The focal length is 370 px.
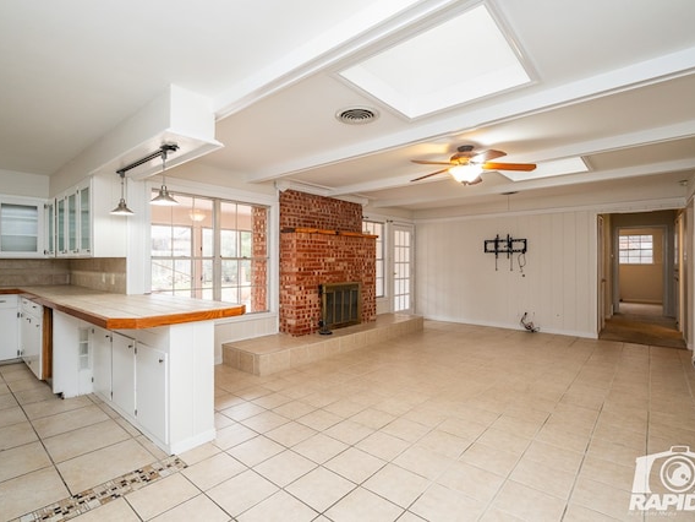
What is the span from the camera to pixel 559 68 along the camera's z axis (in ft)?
7.70

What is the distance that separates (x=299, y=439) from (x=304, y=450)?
0.55ft

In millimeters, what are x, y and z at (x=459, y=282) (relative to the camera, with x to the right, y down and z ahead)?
(2437, 467, 8054)

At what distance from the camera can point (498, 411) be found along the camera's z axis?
3.28 meters

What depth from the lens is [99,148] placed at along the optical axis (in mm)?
3564

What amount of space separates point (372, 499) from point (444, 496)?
41cm

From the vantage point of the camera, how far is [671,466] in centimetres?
243

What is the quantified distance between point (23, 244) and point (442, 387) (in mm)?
5725

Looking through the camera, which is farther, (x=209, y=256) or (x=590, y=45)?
(x=209, y=256)

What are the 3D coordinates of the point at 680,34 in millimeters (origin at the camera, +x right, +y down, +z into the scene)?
(1807, -1225, 2031)

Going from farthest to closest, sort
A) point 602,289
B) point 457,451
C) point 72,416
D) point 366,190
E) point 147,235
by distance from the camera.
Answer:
point 602,289 → point 366,190 → point 147,235 → point 72,416 → point 457,451

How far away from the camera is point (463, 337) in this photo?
649cm

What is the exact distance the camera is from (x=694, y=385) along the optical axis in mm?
3987

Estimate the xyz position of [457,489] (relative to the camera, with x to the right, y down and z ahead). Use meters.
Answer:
(0.64, 1.33, 2.15)

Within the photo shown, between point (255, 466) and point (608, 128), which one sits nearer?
point (255, 466)

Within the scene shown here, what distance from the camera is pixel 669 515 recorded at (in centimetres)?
197

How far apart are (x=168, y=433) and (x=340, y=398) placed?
157cm

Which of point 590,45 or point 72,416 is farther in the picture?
point 72,416

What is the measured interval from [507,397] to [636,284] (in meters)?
10.4

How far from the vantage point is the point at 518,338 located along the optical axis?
252 inches

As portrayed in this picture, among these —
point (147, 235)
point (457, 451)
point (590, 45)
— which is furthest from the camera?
point (147, 235)

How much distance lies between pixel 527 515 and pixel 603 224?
7353 mm

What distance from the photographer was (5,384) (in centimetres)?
378
